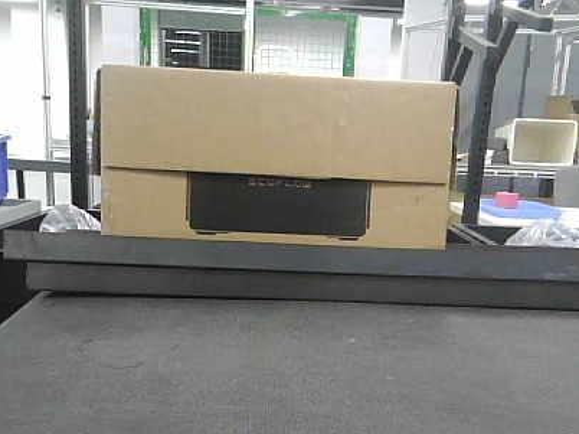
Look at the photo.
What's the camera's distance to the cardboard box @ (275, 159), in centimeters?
About 93.6 centimeters
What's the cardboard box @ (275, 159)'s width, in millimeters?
About 215 millimeters
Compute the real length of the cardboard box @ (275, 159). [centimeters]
About 46.9 centimeters
